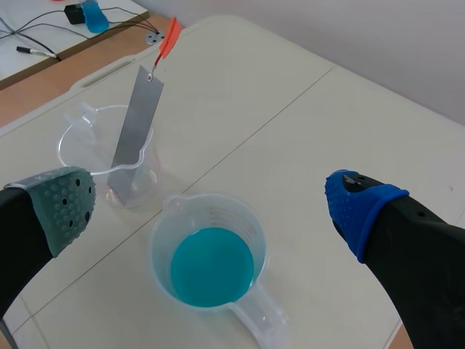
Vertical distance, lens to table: 0.306 metres
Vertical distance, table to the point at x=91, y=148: 0.054 metres
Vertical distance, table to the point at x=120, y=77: 0.000 metres
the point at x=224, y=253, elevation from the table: 0.023 metres
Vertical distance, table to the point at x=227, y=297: 0.022 metres
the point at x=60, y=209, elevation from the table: 0.223 metres
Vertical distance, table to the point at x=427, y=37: 0.028 metres
